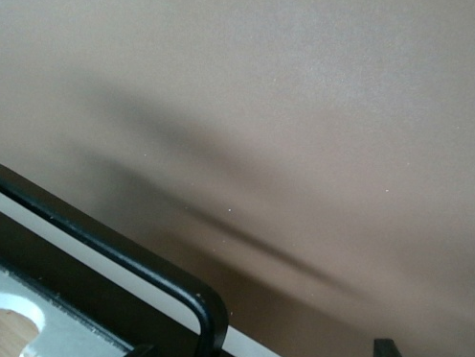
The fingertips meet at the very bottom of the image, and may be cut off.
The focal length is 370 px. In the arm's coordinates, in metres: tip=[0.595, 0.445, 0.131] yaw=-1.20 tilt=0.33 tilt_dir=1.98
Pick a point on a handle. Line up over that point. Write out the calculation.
Handle: pixel (109, 252)
Going straight down, the gripper lands at: (332, 266)
Offset right in the image ~ -0.056 m
Offset up in the image ~ 0.046 m
Image right, in the arm's axes = (cos(yaw), sin(yaw)) = (cos(-1.20), sin(-1.20)) = (0.362, -0.932)
Image up, in the arm's axes = (-sin(yaw), cos(yaw)) = (0.932, 0.362)
Move = offset right * image right + offset up * image up = -0.056 * (0.362, -0.932) + 0.046 * (0.932, 0.362) = (0.023, 0.069) m
Goal = tip + move = (0.595, 0.445) + (0.023, 0.069) = (0.618, 0.514) m
Distance to move = sqrt(0.023**2 + 0.069**2) = 0.073 m
Lined up already (within 0.02 m)? 0.073 >= 0.02, so no
